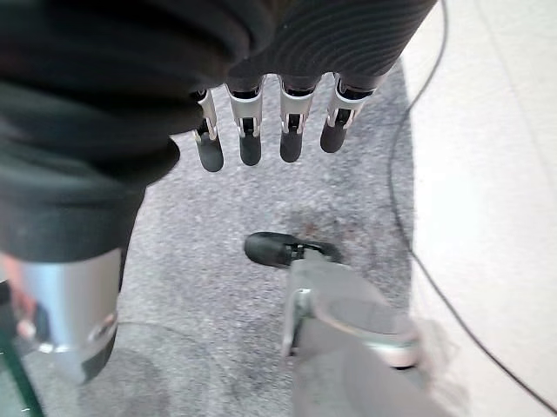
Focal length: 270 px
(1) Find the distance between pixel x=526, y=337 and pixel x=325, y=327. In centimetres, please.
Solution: ~65.9 cm
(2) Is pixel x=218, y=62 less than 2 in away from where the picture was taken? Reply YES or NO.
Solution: NO
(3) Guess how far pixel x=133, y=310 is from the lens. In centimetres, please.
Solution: ~63.5 cm
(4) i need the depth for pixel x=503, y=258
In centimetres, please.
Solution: ~57.7 cm
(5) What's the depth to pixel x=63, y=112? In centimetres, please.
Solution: ~4.2 cm
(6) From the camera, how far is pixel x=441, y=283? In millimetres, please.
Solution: ~587 mm
